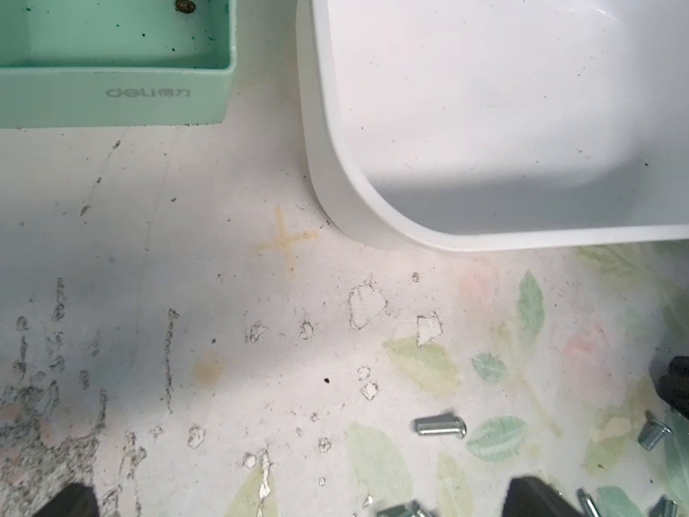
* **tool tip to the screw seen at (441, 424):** 13.3 cm.
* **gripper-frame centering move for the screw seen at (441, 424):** Right 6.6 cm / down 7.9 cm.
